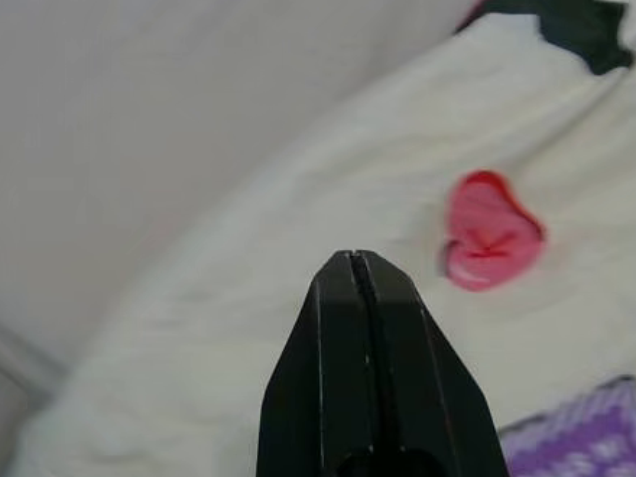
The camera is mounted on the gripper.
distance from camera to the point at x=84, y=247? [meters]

I'd estimate 0.384 meters.

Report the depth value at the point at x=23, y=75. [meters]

About 0.454 meters from the camera.

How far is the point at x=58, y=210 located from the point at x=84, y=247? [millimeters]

Somewhere around 38 millimeters.

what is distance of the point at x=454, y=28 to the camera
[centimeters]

The point at x=454, y=28 sits about 46.1 centimeters away.

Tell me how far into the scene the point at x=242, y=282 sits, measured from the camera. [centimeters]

I'd say 31.9 centimeters.

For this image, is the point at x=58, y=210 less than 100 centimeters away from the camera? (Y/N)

Y

